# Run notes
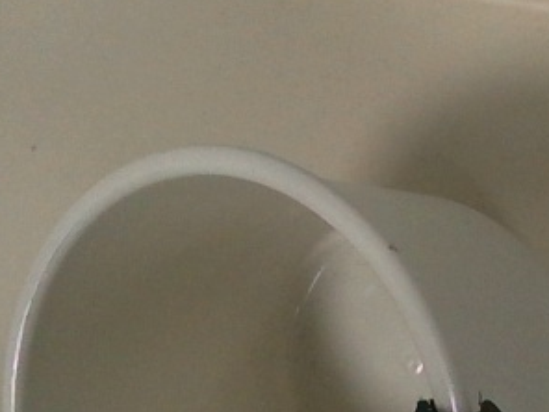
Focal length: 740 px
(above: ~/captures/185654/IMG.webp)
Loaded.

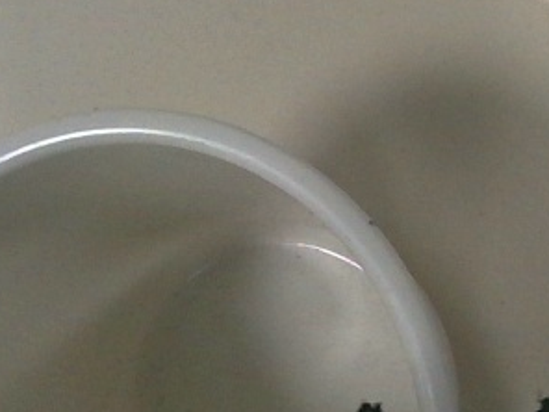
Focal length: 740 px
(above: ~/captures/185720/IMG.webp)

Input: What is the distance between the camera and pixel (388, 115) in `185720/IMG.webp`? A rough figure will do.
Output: Roughly 187 millimetres
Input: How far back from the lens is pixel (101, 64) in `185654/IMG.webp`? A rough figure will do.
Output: Roughly 273 millimetres
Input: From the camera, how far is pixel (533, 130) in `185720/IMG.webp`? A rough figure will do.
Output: Roughly 176 millimetres
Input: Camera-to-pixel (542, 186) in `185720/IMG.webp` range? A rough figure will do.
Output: Roughly 173 millimetres
